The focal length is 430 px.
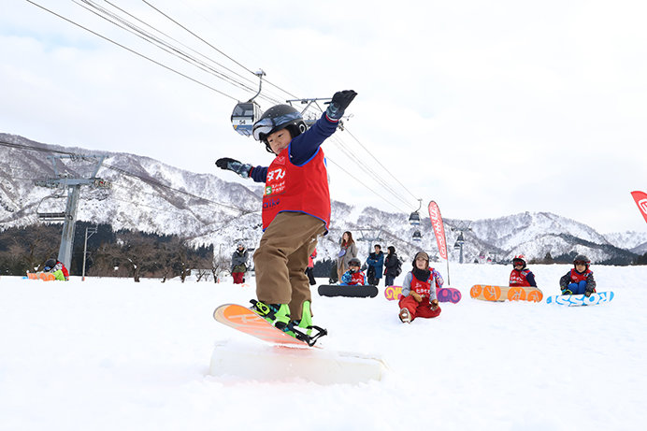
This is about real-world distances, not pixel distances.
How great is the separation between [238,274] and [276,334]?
37.9 feet

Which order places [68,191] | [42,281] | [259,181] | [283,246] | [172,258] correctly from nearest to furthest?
[283,246], [259,181], [42,281], [68,191], [172,258]

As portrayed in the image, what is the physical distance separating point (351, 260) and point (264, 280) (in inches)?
304

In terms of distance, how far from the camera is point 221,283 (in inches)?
479

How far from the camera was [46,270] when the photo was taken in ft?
44.2

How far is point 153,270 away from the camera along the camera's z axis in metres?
66.4

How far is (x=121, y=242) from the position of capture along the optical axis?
3039 inches

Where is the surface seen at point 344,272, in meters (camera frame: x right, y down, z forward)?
(0.56, 1.53, 11.47)

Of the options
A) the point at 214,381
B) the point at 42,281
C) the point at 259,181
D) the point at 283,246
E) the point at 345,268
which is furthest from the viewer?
the point at 345,268

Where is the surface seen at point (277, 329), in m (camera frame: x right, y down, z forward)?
(-0.27, 0.67, 2.52)

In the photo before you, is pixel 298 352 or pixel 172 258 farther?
pixel 172 258

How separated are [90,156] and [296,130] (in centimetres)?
3157

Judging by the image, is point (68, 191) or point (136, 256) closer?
point (68, 191)

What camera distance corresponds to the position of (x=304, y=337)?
9.53ft

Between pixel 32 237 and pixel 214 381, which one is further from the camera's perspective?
pixel 32 237

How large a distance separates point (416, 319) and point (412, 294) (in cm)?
40

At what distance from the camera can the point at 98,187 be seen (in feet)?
100

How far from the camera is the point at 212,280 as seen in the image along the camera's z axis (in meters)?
79.1

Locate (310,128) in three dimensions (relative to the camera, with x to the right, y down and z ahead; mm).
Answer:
(-81, -559, 2756)

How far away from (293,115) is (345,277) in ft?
24.6

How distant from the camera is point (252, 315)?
2.41m

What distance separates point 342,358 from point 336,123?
144 cm

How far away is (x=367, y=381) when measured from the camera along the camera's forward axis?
249cm
